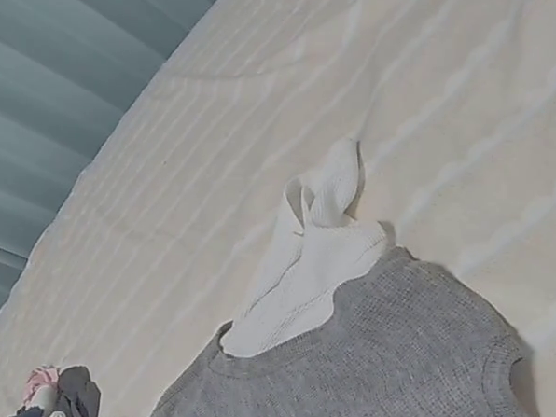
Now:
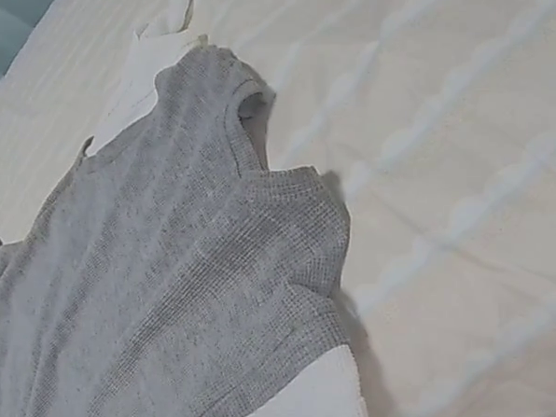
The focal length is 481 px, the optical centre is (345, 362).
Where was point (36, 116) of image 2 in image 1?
[136, 240]
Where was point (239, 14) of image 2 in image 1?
[448, 214]
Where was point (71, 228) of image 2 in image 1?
out of view
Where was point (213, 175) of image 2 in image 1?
out of view
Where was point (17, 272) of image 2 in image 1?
out of view
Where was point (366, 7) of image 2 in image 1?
out of view
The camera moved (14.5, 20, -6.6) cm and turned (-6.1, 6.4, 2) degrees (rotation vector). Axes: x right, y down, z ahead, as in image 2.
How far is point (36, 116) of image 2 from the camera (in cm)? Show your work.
Same point in image 1: (136, 240)
Lens distortion: too large to triangulate
Depth ≈ 76.9 cm
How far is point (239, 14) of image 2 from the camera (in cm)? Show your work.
Same point in image 1: (448, 214)
Lens distortion: too large to triangulate
Depth ≈ 42.3 cm
